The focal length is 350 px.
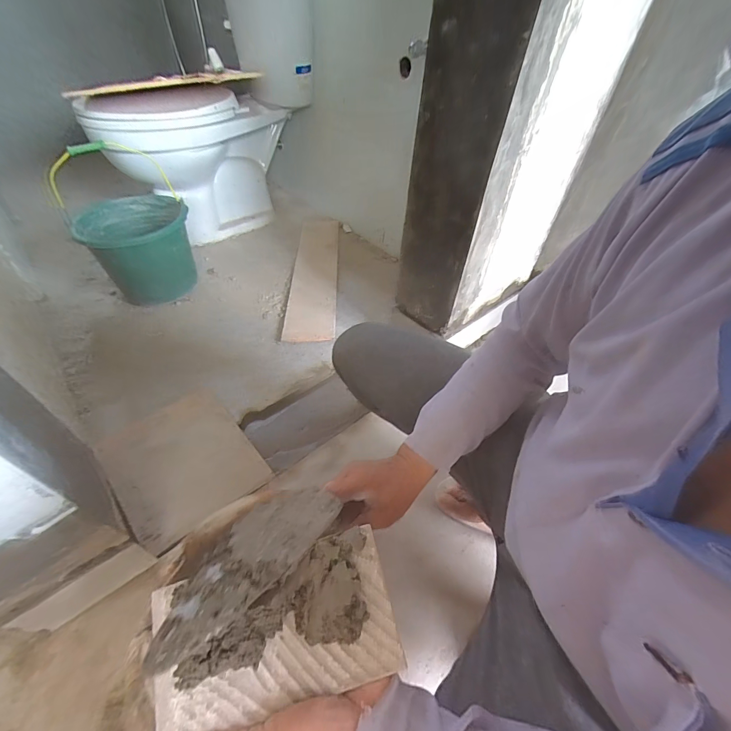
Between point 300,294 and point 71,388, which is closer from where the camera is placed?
point 71,388

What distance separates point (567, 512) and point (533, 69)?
1.920 feet

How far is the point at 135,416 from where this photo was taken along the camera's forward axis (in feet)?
2.527

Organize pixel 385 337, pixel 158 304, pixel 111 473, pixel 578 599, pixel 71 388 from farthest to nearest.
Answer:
pixel 158 304 > pixel 71 388 > pixel 111 473 > pixel 385 337 > pixel 578 599

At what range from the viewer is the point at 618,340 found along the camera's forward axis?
0.219 meters

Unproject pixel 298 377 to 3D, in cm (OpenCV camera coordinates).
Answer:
(-17.2, 2.9, 89.7)

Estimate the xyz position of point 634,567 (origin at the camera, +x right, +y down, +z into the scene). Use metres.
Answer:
(0.161, 0.121, 0.211)

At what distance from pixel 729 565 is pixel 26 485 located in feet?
1.738

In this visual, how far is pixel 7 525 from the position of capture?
35.8cm

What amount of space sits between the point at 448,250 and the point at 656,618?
0.617 m

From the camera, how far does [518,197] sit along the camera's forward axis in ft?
2.506

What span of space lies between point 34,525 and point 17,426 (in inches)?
4.31

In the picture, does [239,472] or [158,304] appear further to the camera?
[158,304]

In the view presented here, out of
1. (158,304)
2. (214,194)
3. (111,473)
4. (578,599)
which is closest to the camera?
(578,599)

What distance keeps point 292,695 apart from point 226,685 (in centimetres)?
4.5

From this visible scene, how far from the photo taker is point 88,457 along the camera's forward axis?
535 millimetres

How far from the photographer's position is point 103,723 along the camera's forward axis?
467 millimetres

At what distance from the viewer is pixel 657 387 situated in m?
0.191

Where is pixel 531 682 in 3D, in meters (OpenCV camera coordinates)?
(0.141, 0.269, 0.299)

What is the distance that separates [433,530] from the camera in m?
0.654

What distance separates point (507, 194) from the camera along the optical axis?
25.29 inches

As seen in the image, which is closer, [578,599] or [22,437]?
[578,599]

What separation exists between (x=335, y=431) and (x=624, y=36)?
915 mm
